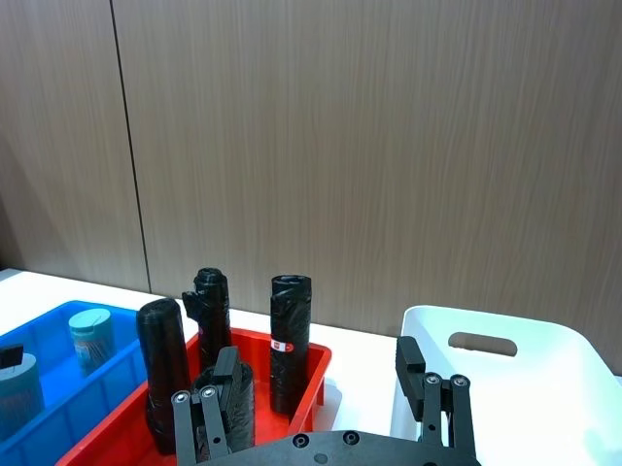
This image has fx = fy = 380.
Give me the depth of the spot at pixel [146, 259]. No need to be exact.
29 inches
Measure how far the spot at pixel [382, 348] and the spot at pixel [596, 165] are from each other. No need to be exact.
15 inches
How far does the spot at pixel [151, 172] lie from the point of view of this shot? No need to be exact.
26 inches
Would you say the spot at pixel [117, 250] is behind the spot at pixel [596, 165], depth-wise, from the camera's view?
yes
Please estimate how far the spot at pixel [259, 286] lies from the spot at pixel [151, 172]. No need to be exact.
11 inches
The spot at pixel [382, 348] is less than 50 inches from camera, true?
yes
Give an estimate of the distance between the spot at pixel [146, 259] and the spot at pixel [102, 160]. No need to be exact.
8 inches
